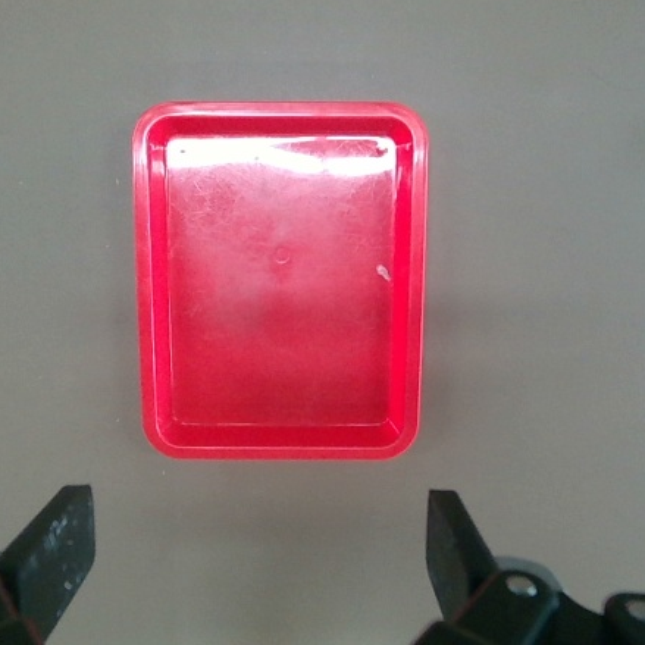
how far forward along the approach axis is the tray at (279,276) relative to the finger tips
Report lengths in centimeters. Answer: 39.4
